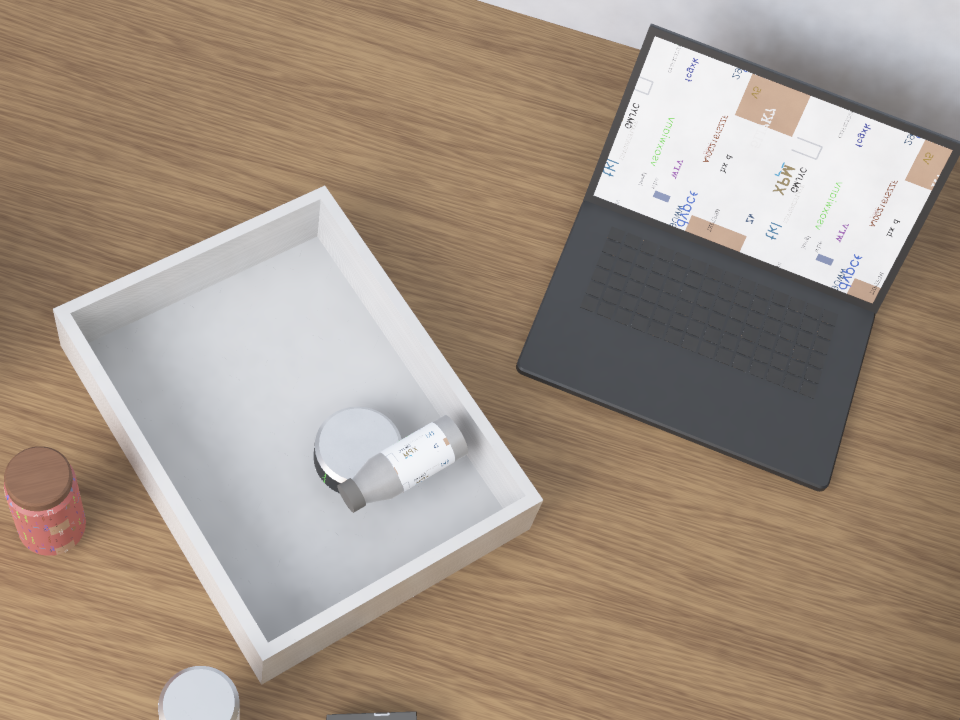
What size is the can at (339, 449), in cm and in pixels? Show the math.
True size ~ 8.5 cm
Endpoints: (316, 470), (381, 413)
Size in the image = sqrt((381 - 316)**2 + (470 - 413)**2) = 86 px
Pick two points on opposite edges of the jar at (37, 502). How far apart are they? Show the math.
True size ~ 5.9 cm
Endpoints: (11, 511), (78, 489)
Size in the image = sqrt((78 - 11)**2 + (511 - 489)**2) = 71 px
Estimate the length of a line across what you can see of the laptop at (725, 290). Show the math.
True size ~ 38.3 cm
Endpoints: (670, 432), (807, 83)
Size in the image = sqrt((807 - 670)**2 + (432 - 83)**2) = 375 px
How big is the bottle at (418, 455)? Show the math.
True size ~ 12.7 cm
Endpoints: (344, 499), (460, 431)
Size in the image = sqrt((460 - 344)**2 + (499 - 431)**2) = 134 px
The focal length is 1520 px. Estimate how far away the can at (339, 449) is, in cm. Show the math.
Depth = focal length * true size / size in the image = 1520 * 8.5 / 86 = 150.2 cm
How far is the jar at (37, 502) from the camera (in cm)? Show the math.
Depth = focal length * true size / size in the image = 1520 * 5.9 / 71 = 126.3 cm
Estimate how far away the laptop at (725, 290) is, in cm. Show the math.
Depth = focal length * true size / size in the image = 1520 * 38.3 / 375 = 155.2 cm
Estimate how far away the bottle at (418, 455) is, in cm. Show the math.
Depth = focal length * true size / size in the image = 1520 * 12.7 / 134 = 144.1 cm
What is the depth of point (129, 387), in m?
1.502
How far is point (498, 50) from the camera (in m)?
1.768
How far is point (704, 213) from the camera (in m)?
1.647
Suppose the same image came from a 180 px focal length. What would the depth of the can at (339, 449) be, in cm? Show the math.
Depth = focal length * true size / size in the image = 180 * 8.5 / 86 = 17.8 cm
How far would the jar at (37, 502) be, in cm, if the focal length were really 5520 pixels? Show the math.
Depth = focal length * true size / size in the image = 5520 * 5.9 / 71 = 458.7 cm
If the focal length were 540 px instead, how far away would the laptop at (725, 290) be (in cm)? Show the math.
Depth = focal length * true size / size in the image = 540 * 38.3 / 375 = 55.2 cm
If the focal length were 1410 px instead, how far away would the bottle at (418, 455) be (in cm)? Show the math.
Depth = focal length * true size / size in the image = 1410 * 12.7 / 134 = 133.6 cm
